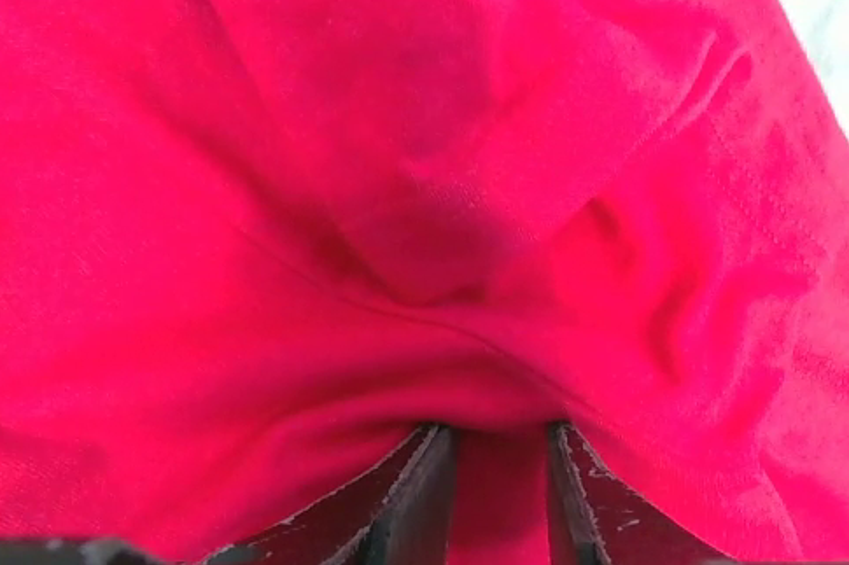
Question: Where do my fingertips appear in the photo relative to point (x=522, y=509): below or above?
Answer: Above.

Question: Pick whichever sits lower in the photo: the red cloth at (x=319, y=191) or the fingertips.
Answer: The fingertips.

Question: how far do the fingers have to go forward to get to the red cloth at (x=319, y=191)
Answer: About 2 cm.

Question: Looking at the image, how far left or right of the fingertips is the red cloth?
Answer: Left 3 cm.

